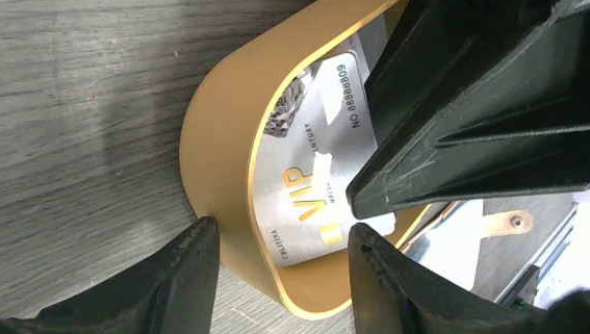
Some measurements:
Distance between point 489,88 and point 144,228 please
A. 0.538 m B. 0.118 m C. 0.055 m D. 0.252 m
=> B
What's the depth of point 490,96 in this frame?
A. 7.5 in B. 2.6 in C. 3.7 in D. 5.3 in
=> D
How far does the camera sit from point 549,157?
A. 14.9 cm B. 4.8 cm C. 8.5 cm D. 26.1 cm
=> A
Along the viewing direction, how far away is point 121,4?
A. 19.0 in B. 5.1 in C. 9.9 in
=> B
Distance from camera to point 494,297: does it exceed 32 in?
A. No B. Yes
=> A
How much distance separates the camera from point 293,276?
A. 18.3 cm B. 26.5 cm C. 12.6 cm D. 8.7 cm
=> A
